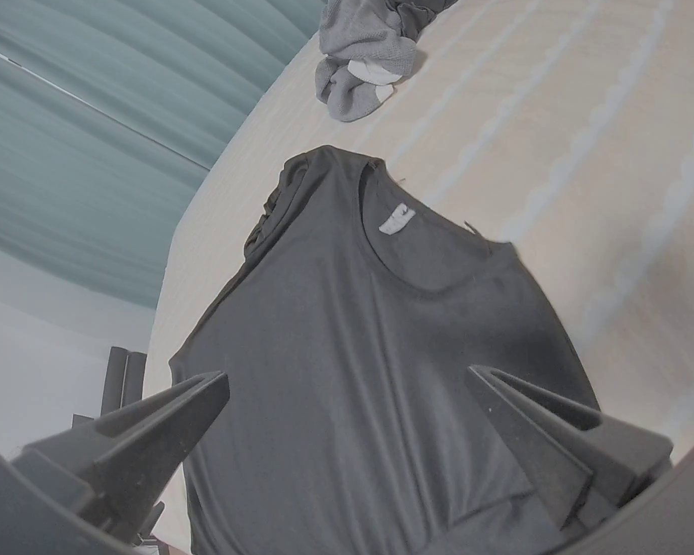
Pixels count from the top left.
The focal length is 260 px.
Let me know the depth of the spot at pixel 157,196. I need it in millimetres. In this image, the depth of the spot at pixel 157,196 is roughly 1462 mm.
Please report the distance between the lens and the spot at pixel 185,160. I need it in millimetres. The camera sees the spot at pixel 185,160 at a depth of 1355 mm.
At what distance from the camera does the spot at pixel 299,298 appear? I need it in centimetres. Along the camera's viewing axis, the spot at pixel 299,298 is 29 cm out.
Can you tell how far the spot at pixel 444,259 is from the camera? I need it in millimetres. The spot at pixel 444,259 sits 188 mm from the camera.
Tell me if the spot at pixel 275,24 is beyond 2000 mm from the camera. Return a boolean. False
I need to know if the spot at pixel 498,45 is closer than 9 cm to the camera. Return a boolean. False
